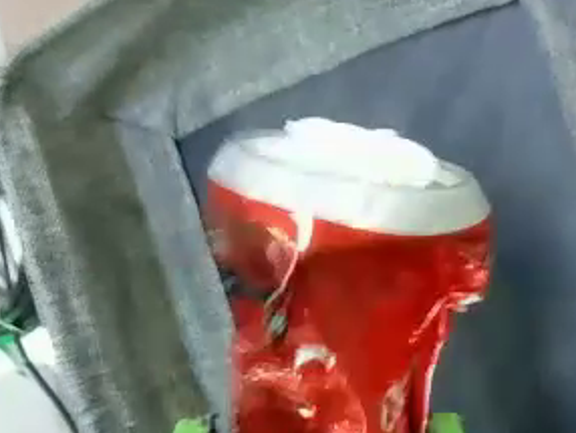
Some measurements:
How far away does point <280, 178> sit from the point where this was shot, in inches? Return JSON. Answer: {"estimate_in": 5.3}
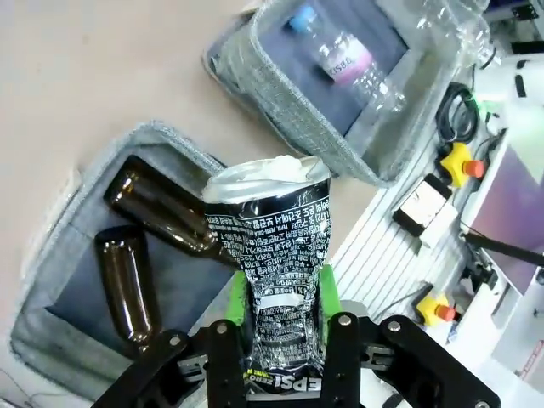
How far away does point <295, 310> sit from the point where this was shot, in inches? Return JSON. Answer: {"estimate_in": 5.1}
